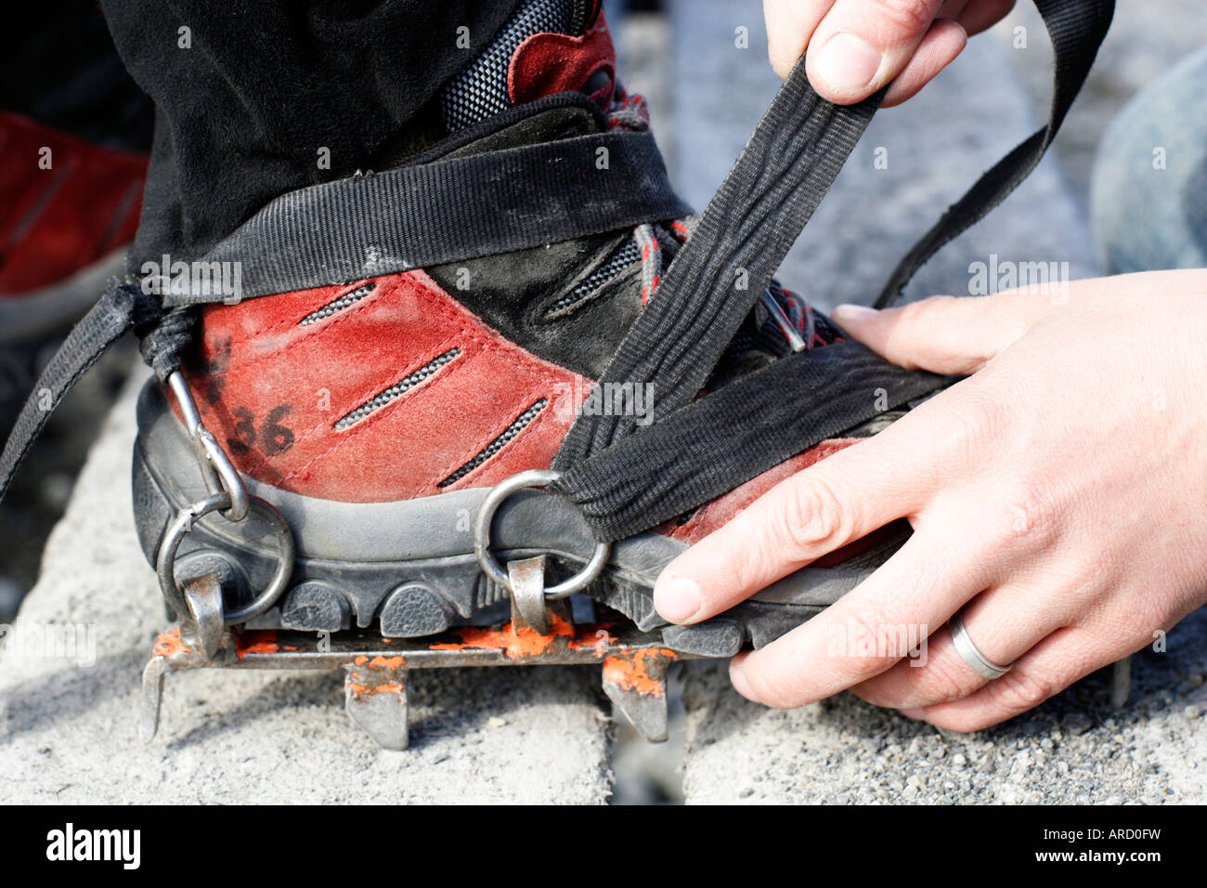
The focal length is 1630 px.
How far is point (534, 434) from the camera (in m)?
0.50
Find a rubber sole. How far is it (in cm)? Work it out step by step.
Location: (434, 555)
Endpoints: (139, 514), (845, 592)
Apparent size = √((845 − 139)² + (592 − 514)²) = 710 px
Real size ≈ 22.1 cm
Depth = focal length × real size ÷ apparent size = 1630 × 22.1 ÷ 710 = 50.7 cm
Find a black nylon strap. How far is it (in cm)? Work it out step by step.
Location: (447, 214)
Endpoints: (164, 297), (664, 171)
Apparent size = √((664 − 164)² + (297 − 171)²) = 516 px
Real size ≈ 15.4 cm
Depth = focal length × real size ÷ apparent size = 1630 × 15.4 ÷ 516 = 48.6 cm
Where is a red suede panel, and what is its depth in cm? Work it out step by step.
Location: (358, 372)
Endpoints: (196, 376), (572, 416)
Apparent size = √((572 − 196)² + (416 − 376)²) = 378 px
Real size ≈ 11.5 cm
Depth = focal length × real size ÷ apparent size = 1630 × 11.5 ÷ 378 = 49.6 cm
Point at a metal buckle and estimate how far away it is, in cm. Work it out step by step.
Location: (210, 453)
Endpoints: (172, 374), (241, 519)
Apparent size = √((241 − 172)² + (519 − 374)²) = 161 px
Real size ≈ 4.8 cm
Depth = focal length × real size ÷ apparent size = 1630 × 4.8 ÷ 161 = 48.6 cm
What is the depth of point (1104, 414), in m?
0.48
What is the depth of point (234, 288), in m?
0.49
